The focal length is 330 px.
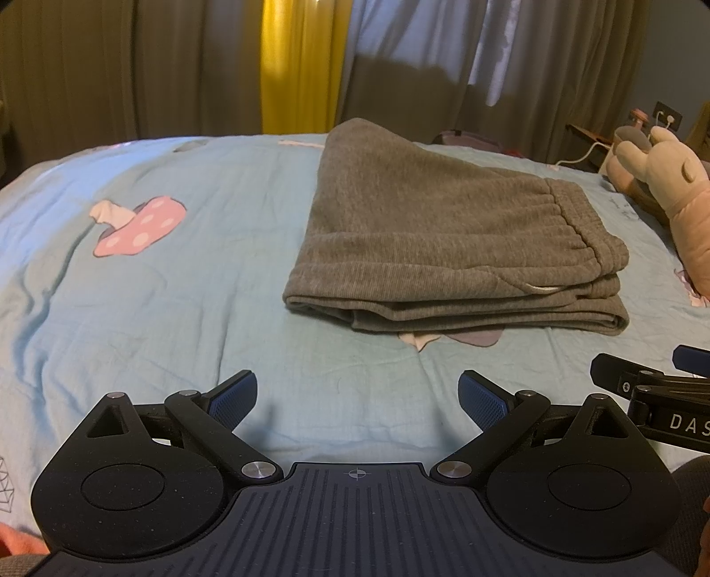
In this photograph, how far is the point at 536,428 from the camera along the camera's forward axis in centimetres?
7.5

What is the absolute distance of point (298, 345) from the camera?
0.227 m

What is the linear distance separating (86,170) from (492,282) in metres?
0.563

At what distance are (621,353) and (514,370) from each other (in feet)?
0.469

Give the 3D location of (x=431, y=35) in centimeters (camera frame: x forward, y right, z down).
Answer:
(91.3, 26.4, -93.1)

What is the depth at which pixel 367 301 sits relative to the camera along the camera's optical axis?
0.719ft

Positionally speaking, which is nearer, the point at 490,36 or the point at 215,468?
the point at 215,468

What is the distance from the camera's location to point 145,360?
19.0cm

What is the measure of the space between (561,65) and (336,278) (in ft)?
4.930

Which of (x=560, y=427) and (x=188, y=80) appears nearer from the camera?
(x=560, y=427)

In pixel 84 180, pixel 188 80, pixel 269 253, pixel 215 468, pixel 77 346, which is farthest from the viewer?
pixel 188 80

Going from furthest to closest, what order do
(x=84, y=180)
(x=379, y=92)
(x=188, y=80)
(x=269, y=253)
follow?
(x=379, y=92), (x=188, y=80), (x=84, y=180), (x=269, y=253)

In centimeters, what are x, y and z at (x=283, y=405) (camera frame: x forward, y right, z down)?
(19.3, -4.6, 6.9)

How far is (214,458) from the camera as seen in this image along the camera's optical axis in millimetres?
63

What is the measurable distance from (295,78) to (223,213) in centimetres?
91.2

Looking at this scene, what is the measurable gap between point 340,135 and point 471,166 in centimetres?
14.7

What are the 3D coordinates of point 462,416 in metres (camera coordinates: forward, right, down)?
(0.202, 0.069, 0.081)

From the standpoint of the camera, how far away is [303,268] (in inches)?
9.26

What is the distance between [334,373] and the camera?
0.216m

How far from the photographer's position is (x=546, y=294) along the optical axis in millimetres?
233

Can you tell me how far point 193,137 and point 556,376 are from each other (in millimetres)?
623

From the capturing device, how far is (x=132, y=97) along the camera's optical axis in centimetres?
79.7

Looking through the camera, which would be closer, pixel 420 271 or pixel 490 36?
pixel 420 271
